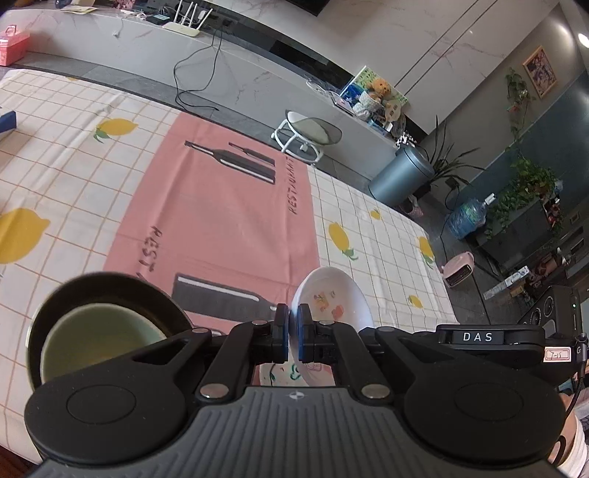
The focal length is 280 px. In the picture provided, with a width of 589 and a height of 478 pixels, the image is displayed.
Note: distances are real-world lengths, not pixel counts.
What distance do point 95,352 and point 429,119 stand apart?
2.050m

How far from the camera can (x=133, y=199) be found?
0.295m

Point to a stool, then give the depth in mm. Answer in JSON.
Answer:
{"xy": [306, 128], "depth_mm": 1155}

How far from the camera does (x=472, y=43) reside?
1111 mm

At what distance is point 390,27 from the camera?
112.3cm

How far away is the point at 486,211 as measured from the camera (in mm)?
2134

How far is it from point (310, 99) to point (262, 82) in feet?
0.887

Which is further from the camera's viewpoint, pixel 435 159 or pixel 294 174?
pixel 435 159

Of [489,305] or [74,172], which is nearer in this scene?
[74,172]

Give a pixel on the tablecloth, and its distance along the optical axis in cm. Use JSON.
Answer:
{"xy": [221, 220], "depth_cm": 35.7}

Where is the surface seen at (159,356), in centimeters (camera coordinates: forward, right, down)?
(7.5, -4.3, 3.5)

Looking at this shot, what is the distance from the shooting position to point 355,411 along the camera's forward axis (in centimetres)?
5.2

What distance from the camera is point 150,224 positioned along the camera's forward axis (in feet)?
0.953

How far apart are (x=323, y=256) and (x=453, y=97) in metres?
1.780

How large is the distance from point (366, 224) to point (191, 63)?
3.936ft

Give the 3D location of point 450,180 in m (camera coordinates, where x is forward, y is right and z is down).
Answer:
(2.060, 1.337, -0.562)

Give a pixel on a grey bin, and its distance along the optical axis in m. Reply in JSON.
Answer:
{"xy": [399, 176], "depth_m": 1.485}

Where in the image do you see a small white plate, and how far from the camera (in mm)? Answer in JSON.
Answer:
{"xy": [333, 305], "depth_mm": 184}

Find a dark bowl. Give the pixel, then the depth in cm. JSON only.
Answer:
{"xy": [74, 291], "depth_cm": 12.8}

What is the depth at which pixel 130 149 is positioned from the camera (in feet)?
1.086

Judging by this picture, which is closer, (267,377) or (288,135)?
(267,377)

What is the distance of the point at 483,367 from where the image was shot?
60mm

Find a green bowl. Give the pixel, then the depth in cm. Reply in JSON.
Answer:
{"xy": [99, 335], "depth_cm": 13.8}
